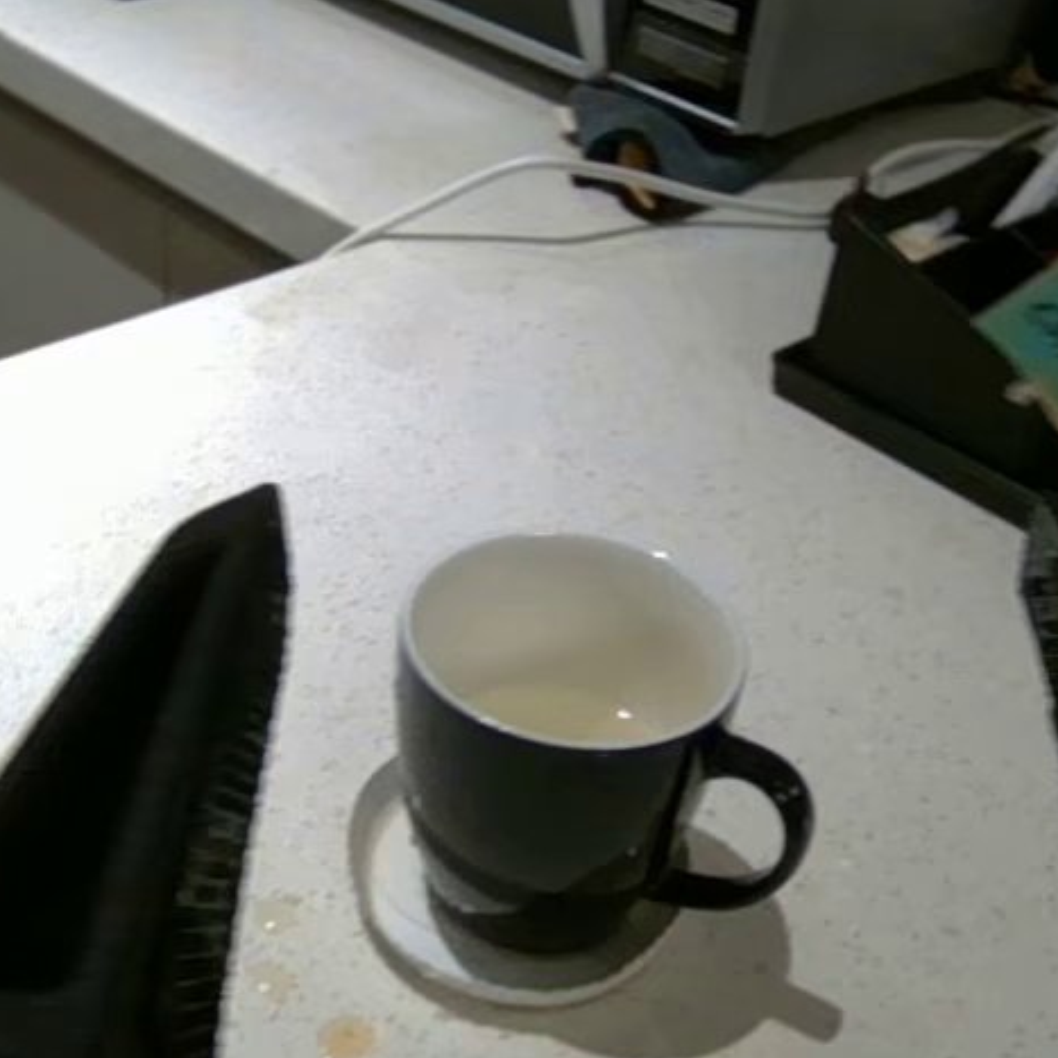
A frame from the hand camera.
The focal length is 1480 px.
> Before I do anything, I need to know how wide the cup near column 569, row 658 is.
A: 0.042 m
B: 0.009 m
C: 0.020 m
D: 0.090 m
D
